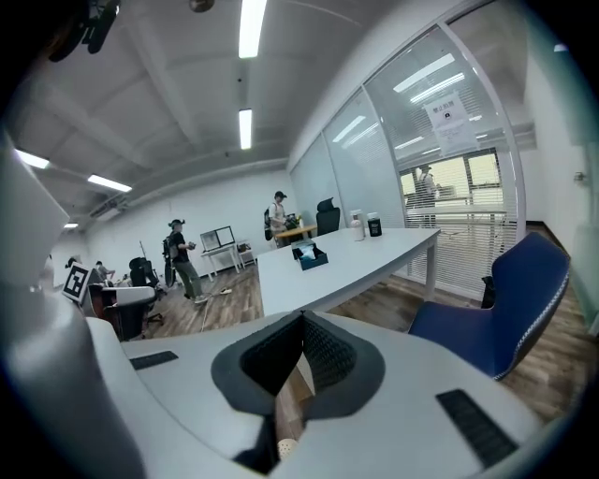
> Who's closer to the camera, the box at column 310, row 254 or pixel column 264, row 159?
The box at column 310, row 254.
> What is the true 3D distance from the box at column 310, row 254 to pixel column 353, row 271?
0.29m.
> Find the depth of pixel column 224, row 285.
2.73m.
